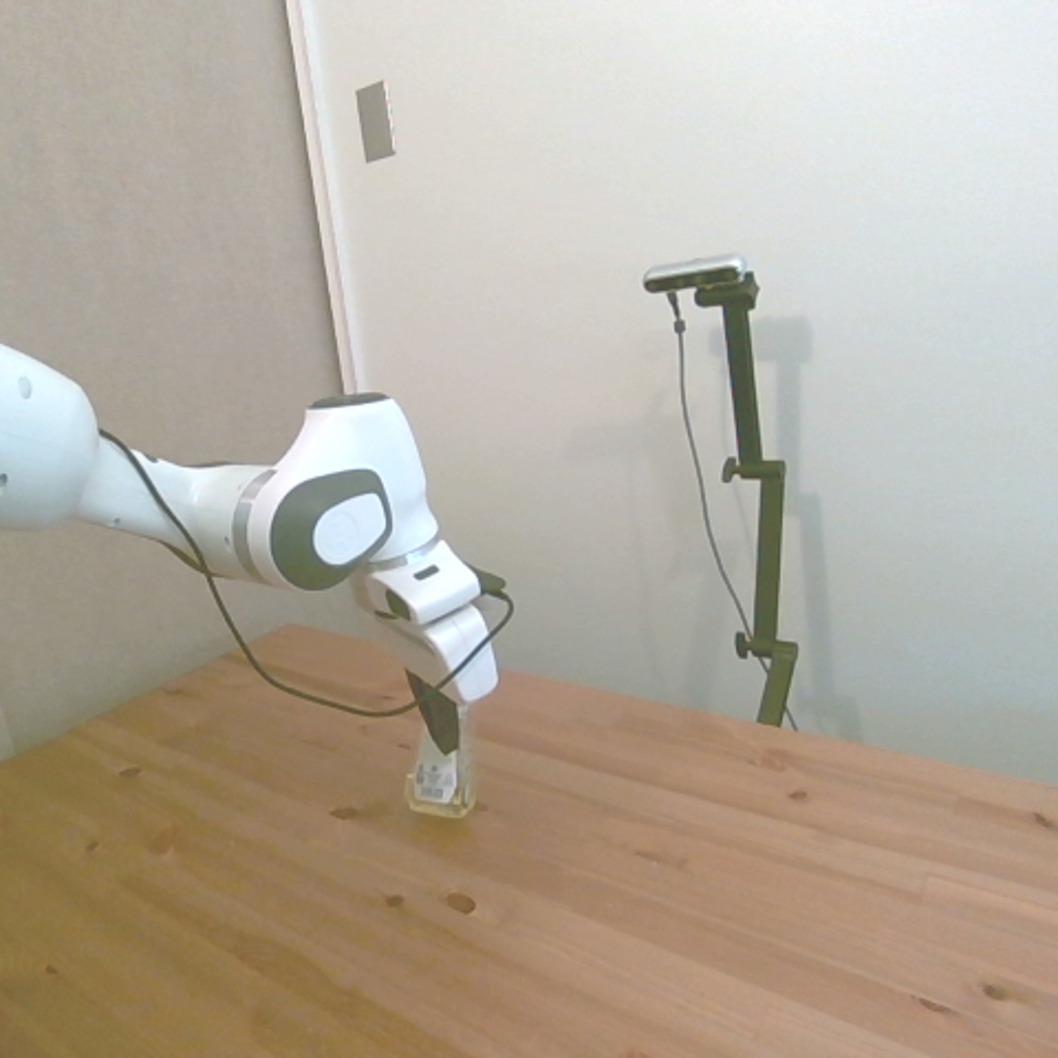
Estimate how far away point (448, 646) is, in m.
0.685
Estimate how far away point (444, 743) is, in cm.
80.9
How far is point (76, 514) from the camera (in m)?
0.615
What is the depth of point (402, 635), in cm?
76.5
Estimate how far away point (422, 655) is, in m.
0.740
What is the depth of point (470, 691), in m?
0.697
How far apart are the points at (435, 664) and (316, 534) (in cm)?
16.7
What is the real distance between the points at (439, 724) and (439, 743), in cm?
2.8
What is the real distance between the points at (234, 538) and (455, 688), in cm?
21.0
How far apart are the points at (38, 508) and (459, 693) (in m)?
0.349
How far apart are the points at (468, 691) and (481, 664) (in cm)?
2.3
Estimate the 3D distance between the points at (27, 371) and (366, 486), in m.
0.252
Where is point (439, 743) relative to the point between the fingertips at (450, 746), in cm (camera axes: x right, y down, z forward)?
-1.1, -0.5, -1.1
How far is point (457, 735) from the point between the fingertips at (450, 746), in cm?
1.8
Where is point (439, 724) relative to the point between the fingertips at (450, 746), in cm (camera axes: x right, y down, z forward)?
-1.1, -2.7, -2.8
